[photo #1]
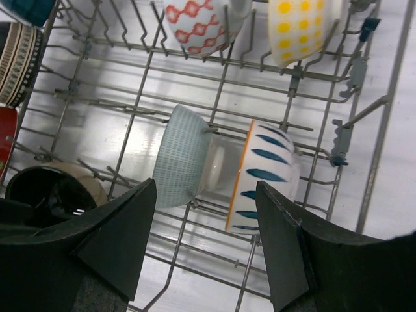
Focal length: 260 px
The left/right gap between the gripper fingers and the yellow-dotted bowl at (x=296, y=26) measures 3.1 in right.
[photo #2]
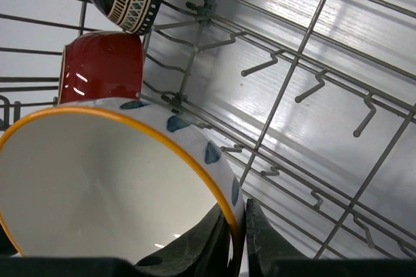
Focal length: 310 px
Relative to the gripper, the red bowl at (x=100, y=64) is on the left.
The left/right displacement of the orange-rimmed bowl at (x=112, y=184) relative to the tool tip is 2.8 in left.
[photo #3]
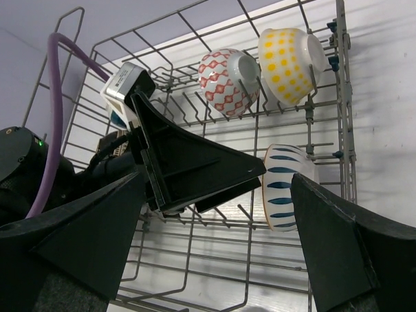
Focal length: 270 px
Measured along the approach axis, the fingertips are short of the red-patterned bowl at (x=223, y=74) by 10.9 in.
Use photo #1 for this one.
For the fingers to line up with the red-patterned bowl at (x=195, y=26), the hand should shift 0.6 in left.
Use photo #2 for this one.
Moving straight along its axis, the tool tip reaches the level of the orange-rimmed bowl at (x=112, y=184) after 0.7 in.
